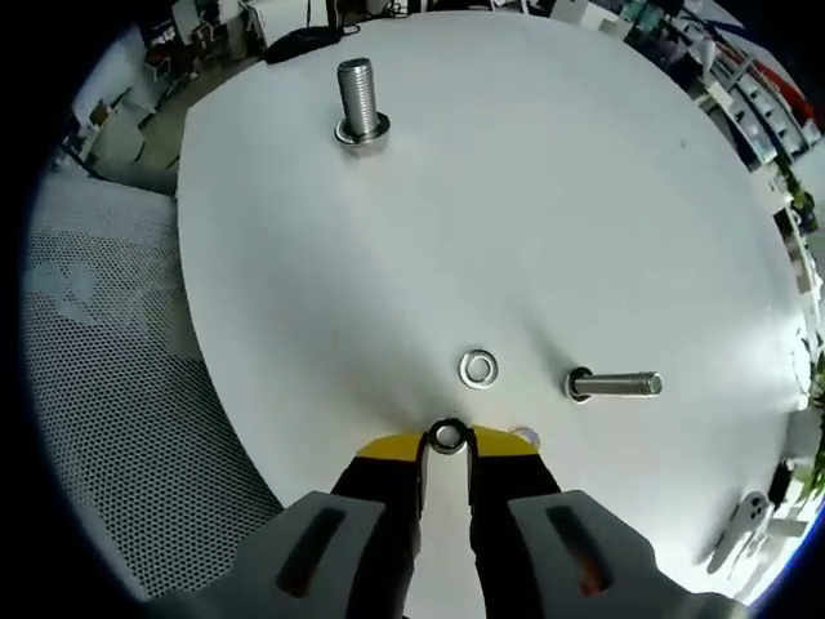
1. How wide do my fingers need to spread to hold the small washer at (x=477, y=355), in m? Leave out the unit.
0.019
